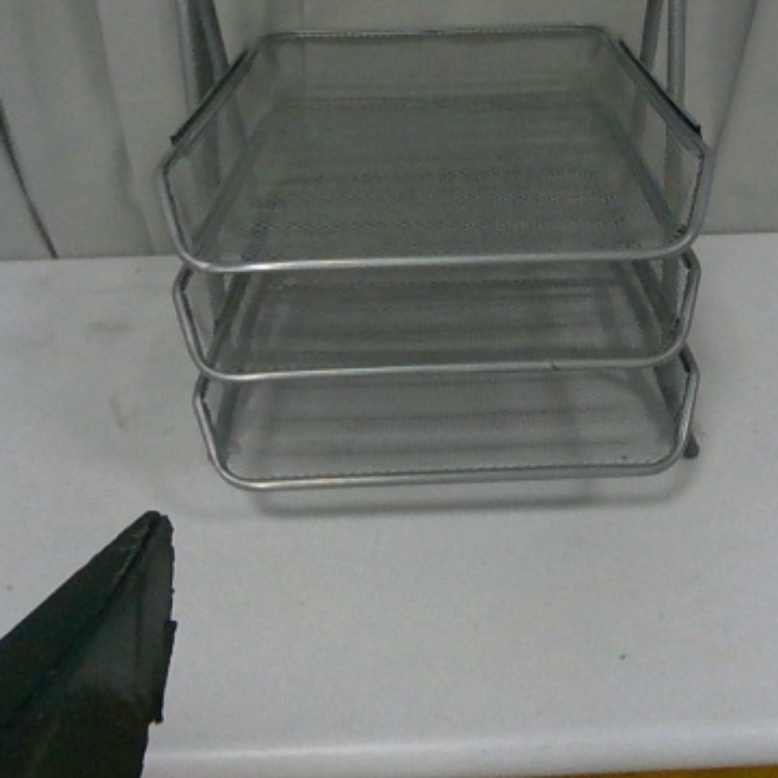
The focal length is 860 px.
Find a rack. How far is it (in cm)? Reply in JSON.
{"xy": [535, 302], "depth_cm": 66.3}
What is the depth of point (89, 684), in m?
0.08
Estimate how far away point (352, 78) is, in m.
0.67
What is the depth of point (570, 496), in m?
0.49
